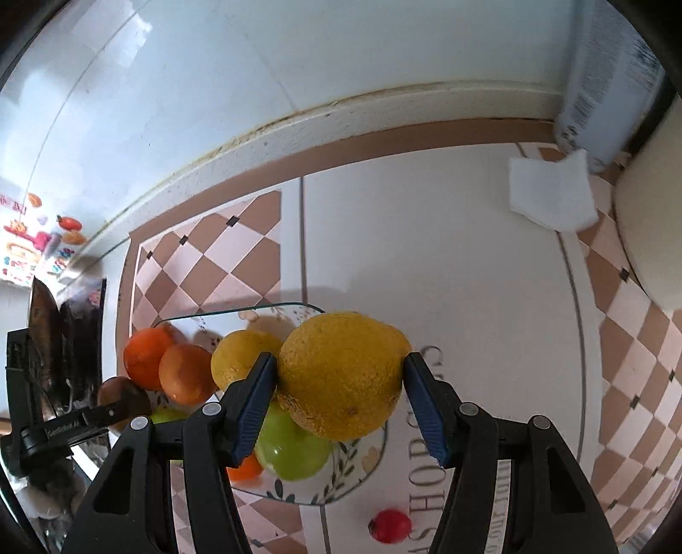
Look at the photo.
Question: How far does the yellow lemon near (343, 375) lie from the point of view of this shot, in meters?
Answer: 0.095 meters

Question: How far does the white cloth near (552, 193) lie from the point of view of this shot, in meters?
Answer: 0.159 meters

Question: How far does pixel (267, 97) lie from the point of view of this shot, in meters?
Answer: 0.190 meters

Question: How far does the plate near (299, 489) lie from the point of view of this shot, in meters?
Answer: 0.158 meters

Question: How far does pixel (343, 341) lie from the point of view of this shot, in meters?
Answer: 0.100 meters

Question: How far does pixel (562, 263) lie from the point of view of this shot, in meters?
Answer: 0.157 meters

